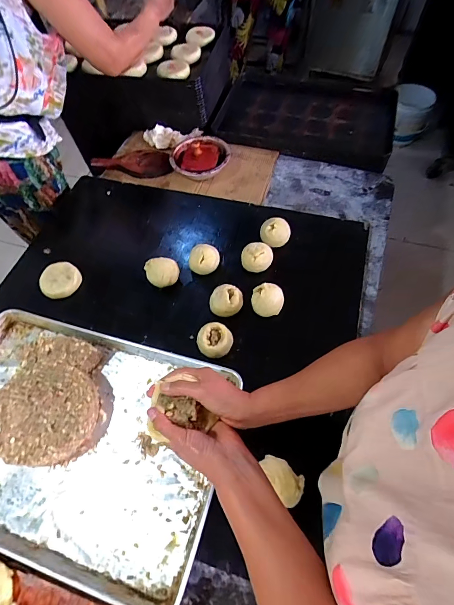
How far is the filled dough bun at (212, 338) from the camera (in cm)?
73.8
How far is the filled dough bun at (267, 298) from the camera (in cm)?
77.7
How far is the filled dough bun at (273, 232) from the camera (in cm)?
87.6
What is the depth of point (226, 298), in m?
0.75
